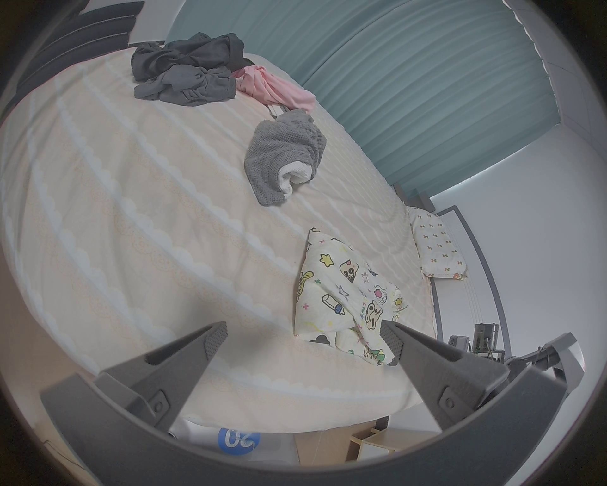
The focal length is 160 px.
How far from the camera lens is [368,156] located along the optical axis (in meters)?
1.389

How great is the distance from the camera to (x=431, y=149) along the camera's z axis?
3.763 feet

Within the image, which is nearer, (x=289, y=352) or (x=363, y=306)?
(x=289, y=352)

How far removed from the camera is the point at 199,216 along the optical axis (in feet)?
0.596

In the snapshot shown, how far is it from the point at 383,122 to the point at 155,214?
1.635m

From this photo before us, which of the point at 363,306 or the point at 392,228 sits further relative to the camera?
the point at 392,228

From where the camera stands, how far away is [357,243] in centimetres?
41.6

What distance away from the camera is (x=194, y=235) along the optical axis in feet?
0.553

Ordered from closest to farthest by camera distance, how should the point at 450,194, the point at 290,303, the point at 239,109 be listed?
the point at 290,303 < the point at 239,109 < the point at 450,194

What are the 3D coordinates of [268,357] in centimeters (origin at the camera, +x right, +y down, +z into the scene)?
(-4.1, 13.6, 16.9)

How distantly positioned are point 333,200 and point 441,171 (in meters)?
1.691

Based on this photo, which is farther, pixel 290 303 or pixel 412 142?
pixel 412 142

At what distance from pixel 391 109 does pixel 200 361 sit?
66.61 inches

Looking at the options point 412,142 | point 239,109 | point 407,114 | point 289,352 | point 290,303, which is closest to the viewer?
point 289,352

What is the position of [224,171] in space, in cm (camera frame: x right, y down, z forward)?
(-12.4, -11.3, 23.1)

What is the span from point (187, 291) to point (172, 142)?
0.218 metres

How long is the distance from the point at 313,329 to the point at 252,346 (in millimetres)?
77

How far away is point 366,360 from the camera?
268 millimetres

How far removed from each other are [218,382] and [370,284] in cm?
28.3

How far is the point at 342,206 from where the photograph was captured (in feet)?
1.450

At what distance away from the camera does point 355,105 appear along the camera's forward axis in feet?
3.520

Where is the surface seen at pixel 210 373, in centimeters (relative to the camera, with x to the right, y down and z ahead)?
(-9.2, 13.1, 12.3)

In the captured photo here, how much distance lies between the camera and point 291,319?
0.211m
